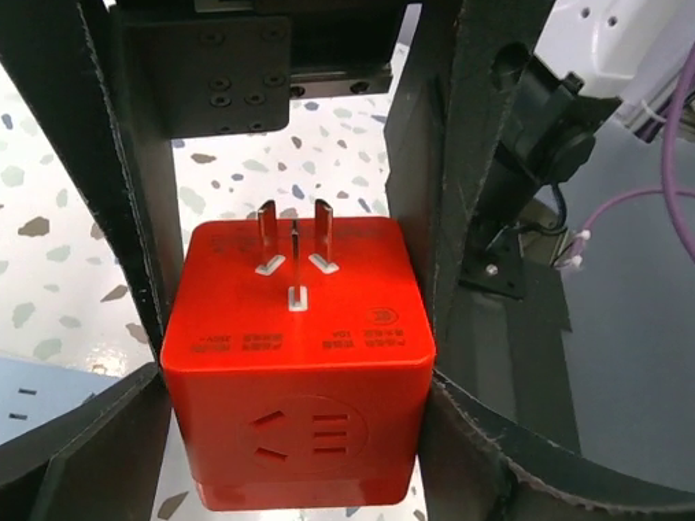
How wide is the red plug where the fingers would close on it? Around 5.9 centimetres
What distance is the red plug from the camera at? Around 12.0 centimetres
